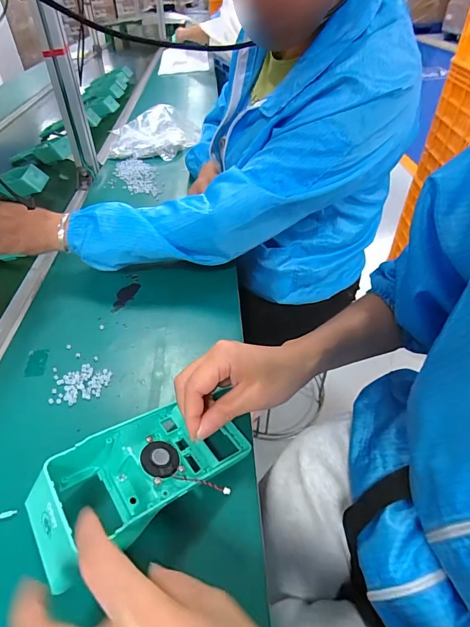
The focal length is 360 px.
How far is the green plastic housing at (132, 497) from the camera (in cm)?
31.0
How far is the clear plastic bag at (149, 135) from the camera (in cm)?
97.1
